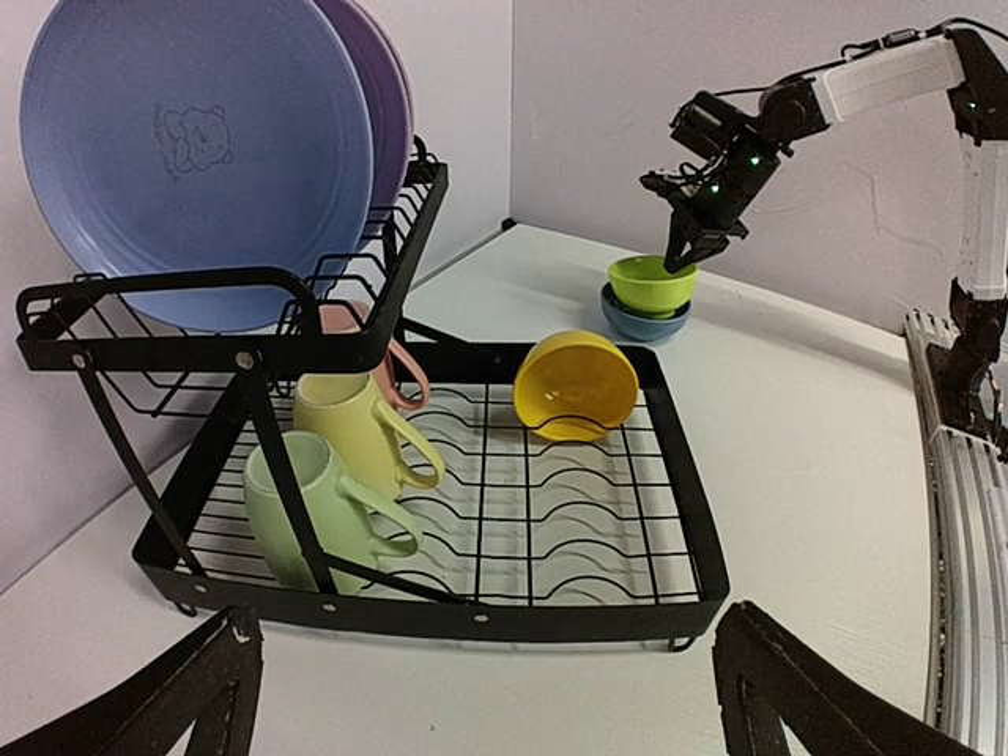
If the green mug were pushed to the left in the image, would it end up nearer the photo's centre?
No

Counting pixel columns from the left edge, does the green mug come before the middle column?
Yes

